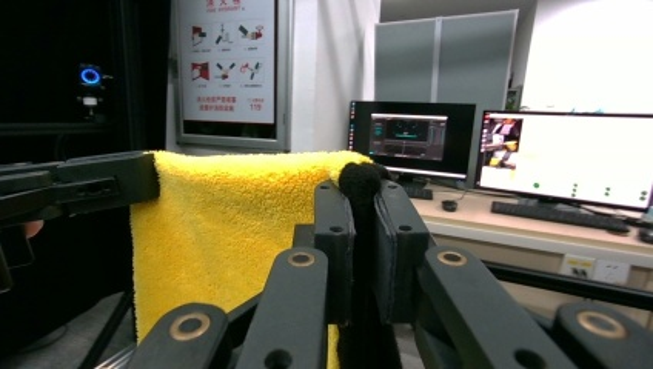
Prompt: Where in the image can you see the desk? If something is missing from the image, reply "missing".
Response: (x=541, y=223)

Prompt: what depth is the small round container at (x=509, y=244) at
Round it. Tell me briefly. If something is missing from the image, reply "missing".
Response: missing

